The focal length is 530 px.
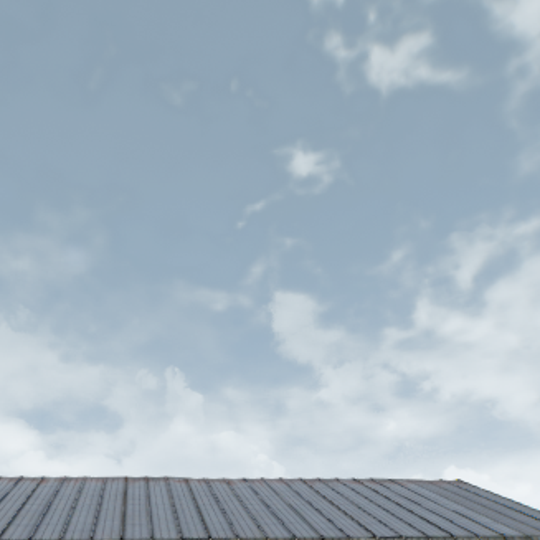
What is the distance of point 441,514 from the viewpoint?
31.5m

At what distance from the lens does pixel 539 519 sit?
104 feet

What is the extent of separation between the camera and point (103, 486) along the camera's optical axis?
32.2 m

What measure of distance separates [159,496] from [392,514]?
14.3m

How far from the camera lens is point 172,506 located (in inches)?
1148

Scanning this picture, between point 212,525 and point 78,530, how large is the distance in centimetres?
693

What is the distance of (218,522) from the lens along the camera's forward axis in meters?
26.7

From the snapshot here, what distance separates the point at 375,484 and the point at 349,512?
858cm

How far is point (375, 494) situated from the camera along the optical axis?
116ft

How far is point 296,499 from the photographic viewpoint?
1283 inches

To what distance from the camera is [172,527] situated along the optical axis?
83.2 feet

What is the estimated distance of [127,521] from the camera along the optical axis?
84.8ft

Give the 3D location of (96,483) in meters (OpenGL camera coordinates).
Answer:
(-12.01, -15.32, -33.31)

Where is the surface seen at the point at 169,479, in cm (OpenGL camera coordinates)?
(-737, -1588, -3560)

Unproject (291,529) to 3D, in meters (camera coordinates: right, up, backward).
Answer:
(1.06, -14.35, -26.56)
